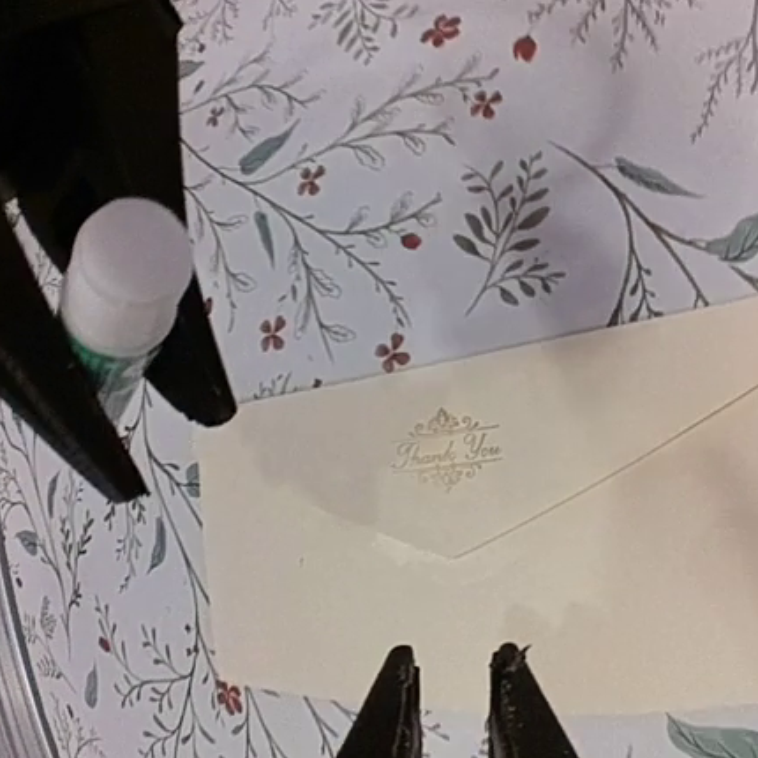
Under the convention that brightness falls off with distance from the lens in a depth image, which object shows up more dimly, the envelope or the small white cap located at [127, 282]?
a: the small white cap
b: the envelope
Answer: b
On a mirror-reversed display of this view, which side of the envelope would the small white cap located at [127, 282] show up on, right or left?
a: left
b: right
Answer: b
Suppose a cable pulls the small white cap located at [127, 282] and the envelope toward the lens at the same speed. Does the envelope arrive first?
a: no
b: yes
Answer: a
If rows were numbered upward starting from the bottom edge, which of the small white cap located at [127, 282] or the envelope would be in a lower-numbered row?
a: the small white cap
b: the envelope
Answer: b
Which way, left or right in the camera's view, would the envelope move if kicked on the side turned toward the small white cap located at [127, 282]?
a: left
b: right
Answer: b
